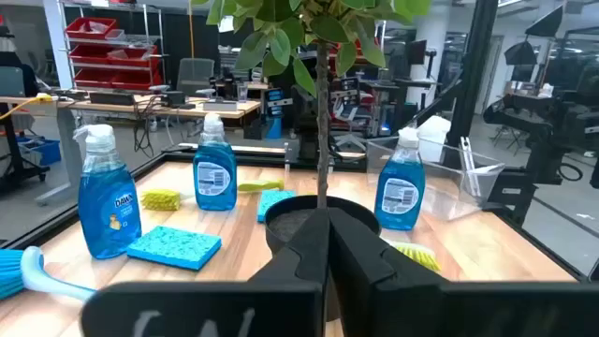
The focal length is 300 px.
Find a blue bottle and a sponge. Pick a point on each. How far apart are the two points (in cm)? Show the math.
Blue bottle: pixel (400, 188), depth ≈ 48.0 cm
Sponge: pixel (173, 247), depth ≈ 39.4 cm
Gap in the image plane ≈ 33.1 cm
Depth gap = 48.0 − 39.4 = 8.6 cm
Total distance = √(gap in the image plane² + depth gap²) = √(33.1² + 8.6²) = 34.2 cm
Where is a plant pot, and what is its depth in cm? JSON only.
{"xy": [300, 204], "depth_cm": 36.6}
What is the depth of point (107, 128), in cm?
36.4
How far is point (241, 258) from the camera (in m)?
0.404
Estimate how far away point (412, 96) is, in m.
4.105
